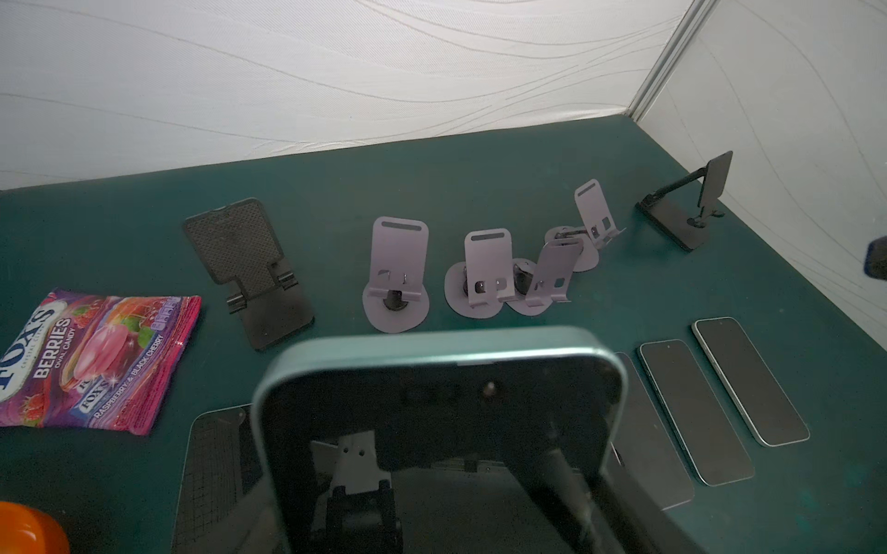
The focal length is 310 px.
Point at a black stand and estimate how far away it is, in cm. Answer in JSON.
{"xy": [246, 259], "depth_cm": 32.0}
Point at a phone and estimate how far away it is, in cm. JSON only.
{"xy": [433, 393], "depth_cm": 5.7}
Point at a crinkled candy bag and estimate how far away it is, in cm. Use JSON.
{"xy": [95, 354], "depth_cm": 30.2}
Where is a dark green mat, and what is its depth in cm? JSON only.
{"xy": [433, 183], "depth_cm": 53.6}
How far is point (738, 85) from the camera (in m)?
0.586
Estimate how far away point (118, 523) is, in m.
0.262
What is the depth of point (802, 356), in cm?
43.3
